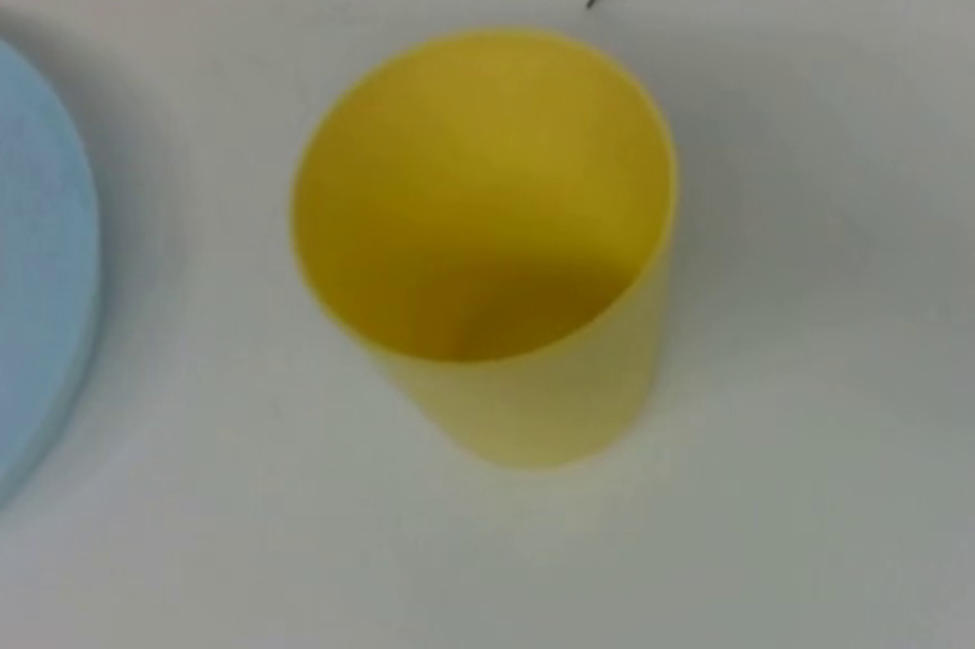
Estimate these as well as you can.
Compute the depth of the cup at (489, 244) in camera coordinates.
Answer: 33.0 cm
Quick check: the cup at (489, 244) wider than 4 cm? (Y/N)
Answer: Y
